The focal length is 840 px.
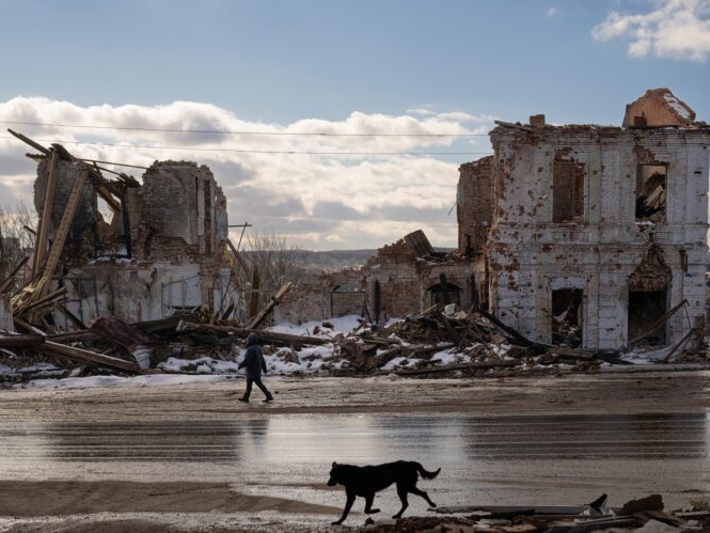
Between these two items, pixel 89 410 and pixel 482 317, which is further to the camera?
pixel 482 317

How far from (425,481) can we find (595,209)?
19853 mm

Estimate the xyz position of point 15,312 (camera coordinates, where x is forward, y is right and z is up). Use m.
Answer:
(25.52, -10.35, -1.40)

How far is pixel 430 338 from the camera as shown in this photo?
2589 cm

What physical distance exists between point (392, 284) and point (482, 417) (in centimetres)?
1960

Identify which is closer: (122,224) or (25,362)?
(25,362)

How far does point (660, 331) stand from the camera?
28.4 metres

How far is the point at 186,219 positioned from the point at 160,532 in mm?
25456

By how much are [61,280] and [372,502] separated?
83.6 ft

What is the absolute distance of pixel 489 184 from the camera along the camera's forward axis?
35052 millimetres

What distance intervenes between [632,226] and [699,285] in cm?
298

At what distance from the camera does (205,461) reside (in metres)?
11.1

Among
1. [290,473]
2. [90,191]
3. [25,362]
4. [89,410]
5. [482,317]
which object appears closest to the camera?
[290,473]

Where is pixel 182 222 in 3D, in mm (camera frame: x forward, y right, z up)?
(32513, -6721, 1700)

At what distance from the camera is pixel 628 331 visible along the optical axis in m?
30.1

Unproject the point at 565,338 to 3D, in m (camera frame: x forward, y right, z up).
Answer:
(28.16, 7.09, -2.41)

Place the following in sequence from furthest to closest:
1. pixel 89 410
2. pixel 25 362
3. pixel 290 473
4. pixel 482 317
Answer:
pixel 482 317, pixel 25 362, pixel 89 410, pixel 290 473

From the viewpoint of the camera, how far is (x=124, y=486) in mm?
9771

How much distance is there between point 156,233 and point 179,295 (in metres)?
2.57

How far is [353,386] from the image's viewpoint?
20.6 m

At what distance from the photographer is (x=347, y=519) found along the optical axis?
8258 mm

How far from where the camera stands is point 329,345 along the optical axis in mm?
25986

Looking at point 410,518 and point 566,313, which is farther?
point 566,313
